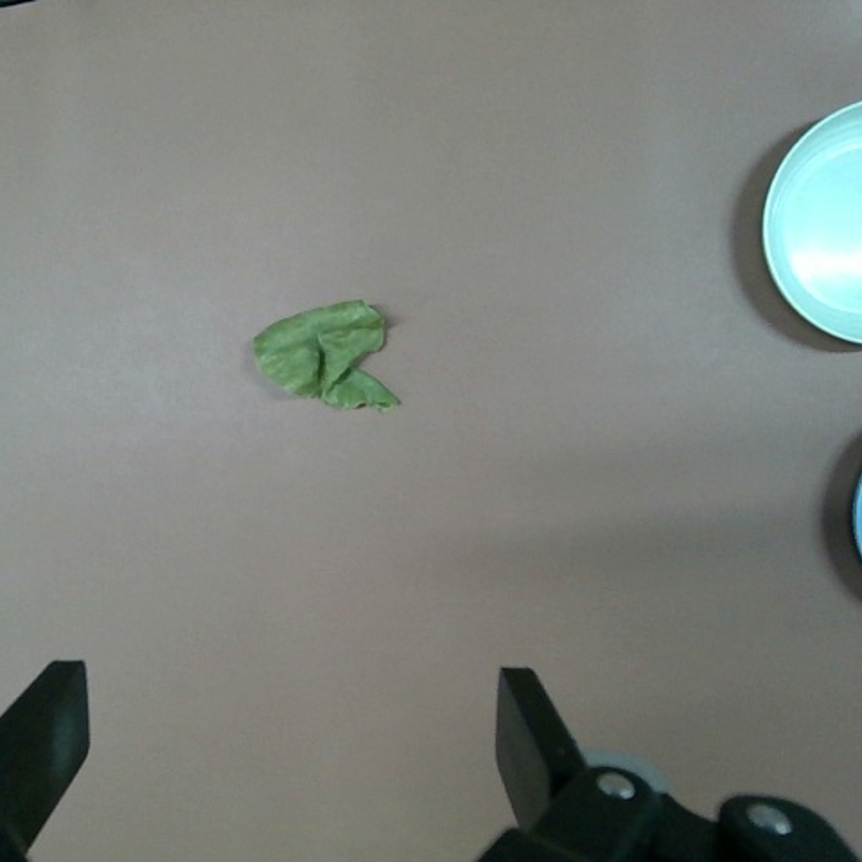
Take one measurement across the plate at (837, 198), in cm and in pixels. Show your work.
Physical size ~ 17.8 cm
Edge pixels: (835, 114), (835, 334)
Size in the image = 334 - 114 = 220 px
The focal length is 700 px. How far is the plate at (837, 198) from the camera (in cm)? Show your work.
Depth = focal length * physical size / size in the image = 700 * 17.8 / 220 = 56.6 cm
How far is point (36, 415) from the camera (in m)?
0.645
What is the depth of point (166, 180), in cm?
62.5
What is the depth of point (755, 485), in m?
0.603
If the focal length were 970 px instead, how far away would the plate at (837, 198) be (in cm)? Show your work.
Depth = focal length * physical size / size in the image = 970 * 17.8 / 220 = 78.5 cm
